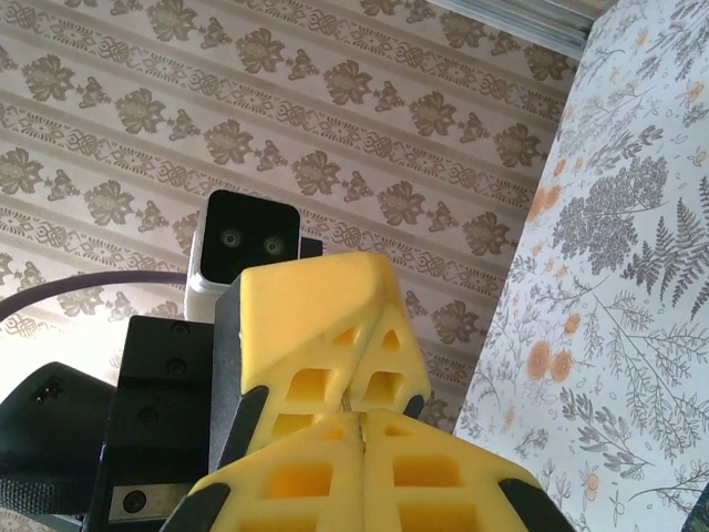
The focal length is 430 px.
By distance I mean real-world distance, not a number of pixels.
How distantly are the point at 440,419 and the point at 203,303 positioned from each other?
565mm

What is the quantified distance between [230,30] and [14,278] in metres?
0.48

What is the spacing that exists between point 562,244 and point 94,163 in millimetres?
636

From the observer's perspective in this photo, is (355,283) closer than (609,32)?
Yes

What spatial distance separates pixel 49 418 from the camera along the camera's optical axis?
0.17 metres

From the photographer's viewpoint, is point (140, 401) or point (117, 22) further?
point (117, 22)

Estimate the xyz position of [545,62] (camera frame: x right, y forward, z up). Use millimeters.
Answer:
(285, 651, 308)

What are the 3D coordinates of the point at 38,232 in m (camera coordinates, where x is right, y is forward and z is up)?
(-0.465, 0.622, 0.049)

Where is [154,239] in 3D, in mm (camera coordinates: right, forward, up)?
(-299, 633, 38)

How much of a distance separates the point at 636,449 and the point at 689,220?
0.518 ft

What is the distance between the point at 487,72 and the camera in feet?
2.13

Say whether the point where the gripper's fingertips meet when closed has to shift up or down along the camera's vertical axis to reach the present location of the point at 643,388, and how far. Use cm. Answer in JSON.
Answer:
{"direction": "down", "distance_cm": 4.6}

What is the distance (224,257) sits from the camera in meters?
0.17

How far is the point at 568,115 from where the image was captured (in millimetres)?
544

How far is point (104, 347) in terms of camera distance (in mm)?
632

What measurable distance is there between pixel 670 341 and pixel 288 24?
620mm

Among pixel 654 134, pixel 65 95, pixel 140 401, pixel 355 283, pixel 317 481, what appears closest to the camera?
pixel 317 481

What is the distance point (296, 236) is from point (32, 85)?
65.9 cm

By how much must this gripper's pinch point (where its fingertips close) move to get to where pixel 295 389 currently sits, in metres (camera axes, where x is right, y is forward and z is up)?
(-0.016, 0.007, 0.007)

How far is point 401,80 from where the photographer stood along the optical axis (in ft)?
2.11

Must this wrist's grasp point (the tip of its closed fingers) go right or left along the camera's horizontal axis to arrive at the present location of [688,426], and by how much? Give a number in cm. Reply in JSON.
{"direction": "right", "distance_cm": 18.7}

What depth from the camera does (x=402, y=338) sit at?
0.330 feet

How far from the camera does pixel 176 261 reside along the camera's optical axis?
636 millimetres

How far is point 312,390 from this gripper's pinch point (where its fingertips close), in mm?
16

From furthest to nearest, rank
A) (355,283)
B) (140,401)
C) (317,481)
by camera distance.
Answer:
(140,401)
(355,283)
(317,481)

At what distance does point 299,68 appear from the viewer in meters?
0.64

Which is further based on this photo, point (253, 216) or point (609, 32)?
point (609, 32)
